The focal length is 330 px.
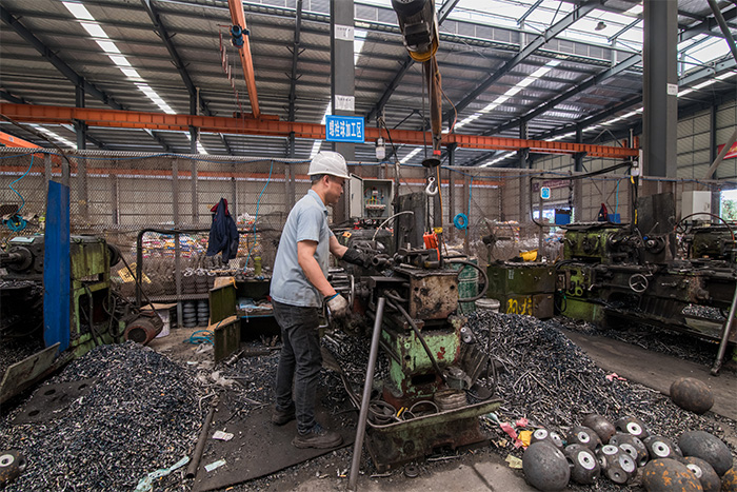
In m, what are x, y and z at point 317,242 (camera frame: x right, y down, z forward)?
(-0.34, -0.02, 2.19)

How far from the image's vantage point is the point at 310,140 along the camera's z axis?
49.3ft

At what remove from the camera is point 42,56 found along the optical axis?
8.45 metres

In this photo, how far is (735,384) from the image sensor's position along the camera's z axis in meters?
3.21

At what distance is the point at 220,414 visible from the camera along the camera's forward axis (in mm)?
2688

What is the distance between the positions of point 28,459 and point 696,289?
616 centimetres

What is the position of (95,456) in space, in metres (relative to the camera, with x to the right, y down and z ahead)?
(-1.70, 1.31, 2.06)

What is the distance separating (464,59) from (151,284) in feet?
32.8

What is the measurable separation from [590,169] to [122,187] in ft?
71.7

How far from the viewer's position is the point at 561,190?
19.0 meters

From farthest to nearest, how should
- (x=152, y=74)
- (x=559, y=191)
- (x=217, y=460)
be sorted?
1. (x=559, y=191)
2. (x=152, y=74)
3. (x=217, y=460)

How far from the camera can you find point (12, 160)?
480 centimetres

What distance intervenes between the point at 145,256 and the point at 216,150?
41.6 feet

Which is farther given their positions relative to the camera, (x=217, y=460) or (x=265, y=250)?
(x=265, y=250)

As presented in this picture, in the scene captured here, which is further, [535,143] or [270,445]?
[535,143]

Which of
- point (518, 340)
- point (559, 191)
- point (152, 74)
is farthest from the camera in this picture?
point (559, 191)

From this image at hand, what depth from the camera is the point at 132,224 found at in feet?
17.2

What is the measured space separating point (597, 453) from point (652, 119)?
318 inches

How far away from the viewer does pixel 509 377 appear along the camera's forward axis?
9.81 ft

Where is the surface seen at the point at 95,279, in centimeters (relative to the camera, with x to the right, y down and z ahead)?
(-320, 39, 388)

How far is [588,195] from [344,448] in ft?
62.9

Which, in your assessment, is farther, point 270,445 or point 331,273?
point 331,273

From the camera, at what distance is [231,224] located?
473cm
